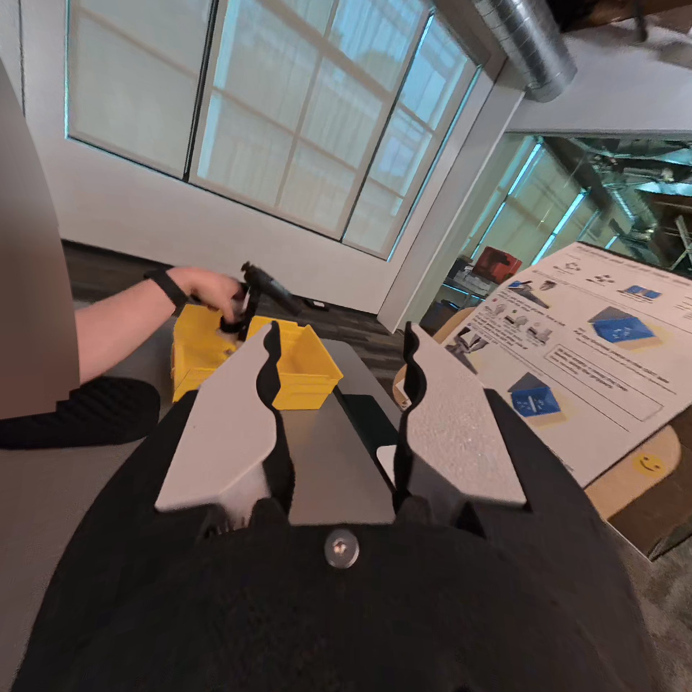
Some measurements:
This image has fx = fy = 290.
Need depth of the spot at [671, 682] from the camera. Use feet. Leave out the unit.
4.0
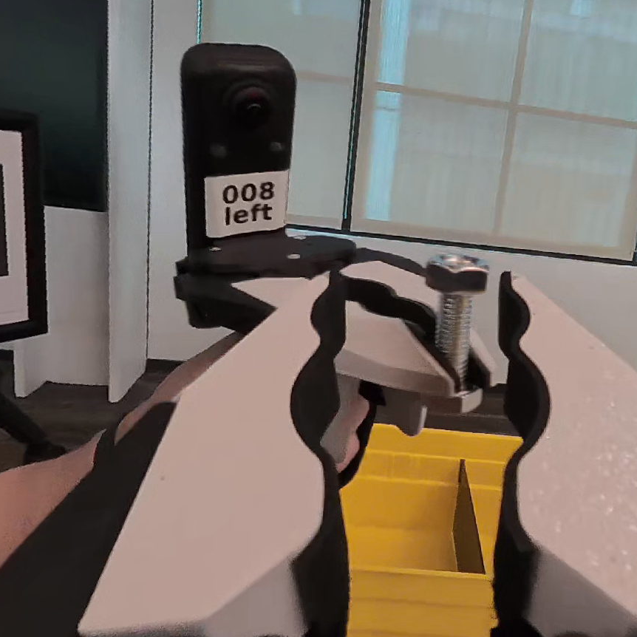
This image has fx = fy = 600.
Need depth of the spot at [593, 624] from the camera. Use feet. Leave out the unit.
0.2
